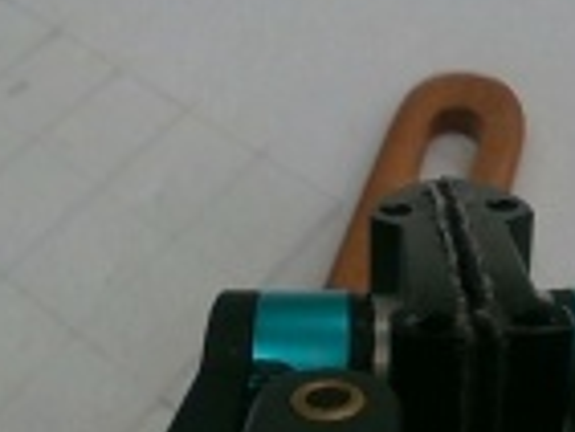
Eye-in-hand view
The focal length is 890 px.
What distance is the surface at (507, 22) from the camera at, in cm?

approximately 18.6 cm

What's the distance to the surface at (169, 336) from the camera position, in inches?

approximately 5.9 in

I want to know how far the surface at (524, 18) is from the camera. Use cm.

approximately 18.7 cm

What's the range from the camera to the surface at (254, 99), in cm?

approximately 17.9 cm

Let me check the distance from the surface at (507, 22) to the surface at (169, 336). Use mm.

approximately 97 mm

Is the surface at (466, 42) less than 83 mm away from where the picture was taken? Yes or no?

no

